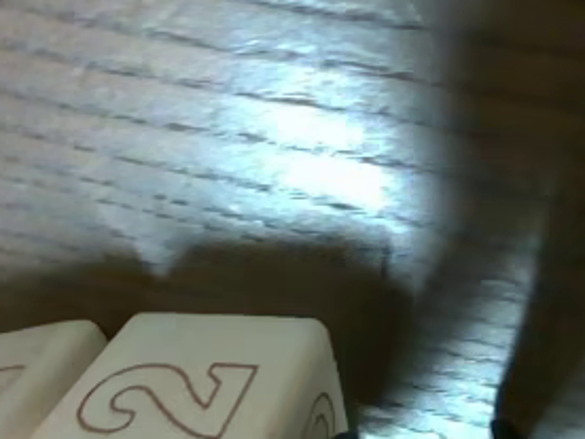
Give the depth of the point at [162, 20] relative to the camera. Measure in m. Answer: 0.079 m
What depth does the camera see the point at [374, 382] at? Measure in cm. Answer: 9.5 cm
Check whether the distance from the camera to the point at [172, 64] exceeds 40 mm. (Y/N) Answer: Y
